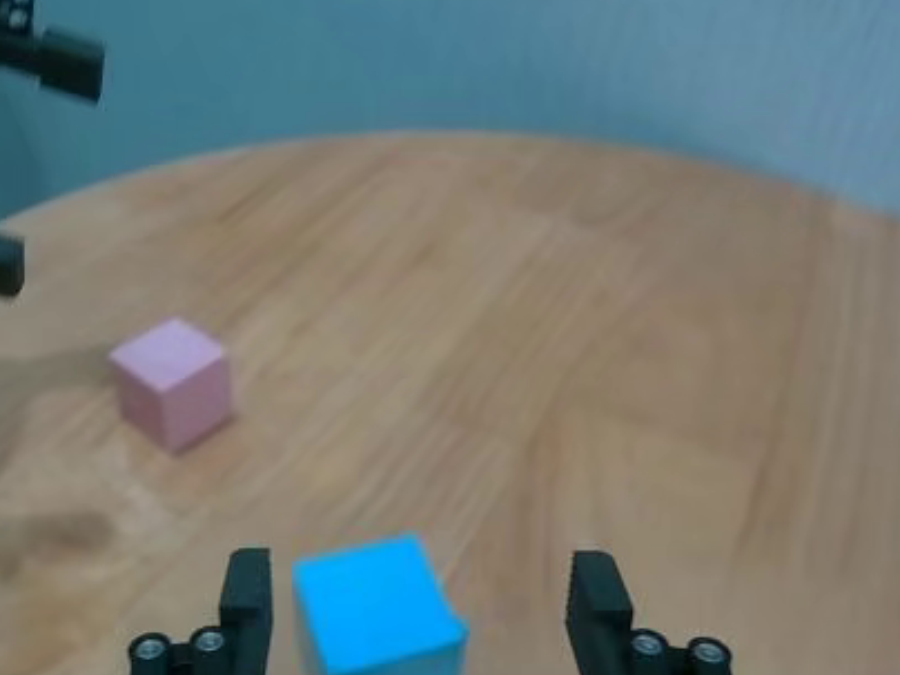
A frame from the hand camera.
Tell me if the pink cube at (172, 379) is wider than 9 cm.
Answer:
nope
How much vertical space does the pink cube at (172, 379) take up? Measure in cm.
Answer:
3.1 cm
